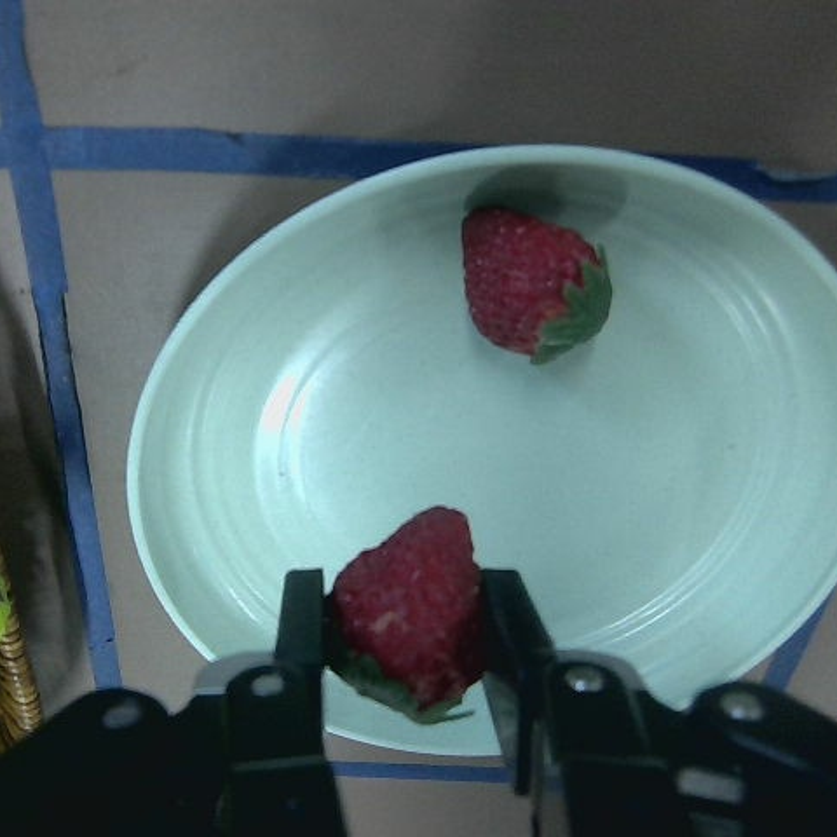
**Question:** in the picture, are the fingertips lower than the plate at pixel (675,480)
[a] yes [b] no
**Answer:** [a] yes

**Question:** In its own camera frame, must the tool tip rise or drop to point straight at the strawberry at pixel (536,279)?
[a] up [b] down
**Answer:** [a] up

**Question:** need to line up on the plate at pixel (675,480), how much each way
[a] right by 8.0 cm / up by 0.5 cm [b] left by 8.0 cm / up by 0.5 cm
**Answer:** [a] right by 8.0 cm / up by 0.5 cm

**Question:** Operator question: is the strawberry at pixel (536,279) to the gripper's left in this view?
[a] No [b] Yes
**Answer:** [a] No

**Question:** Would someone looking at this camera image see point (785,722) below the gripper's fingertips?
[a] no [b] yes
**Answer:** [b] yes

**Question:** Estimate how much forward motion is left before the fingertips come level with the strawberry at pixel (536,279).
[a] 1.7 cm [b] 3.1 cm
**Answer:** [b] 3.1 cm

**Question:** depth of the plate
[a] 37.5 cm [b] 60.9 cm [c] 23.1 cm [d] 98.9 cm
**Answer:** [c] 23.1 cm

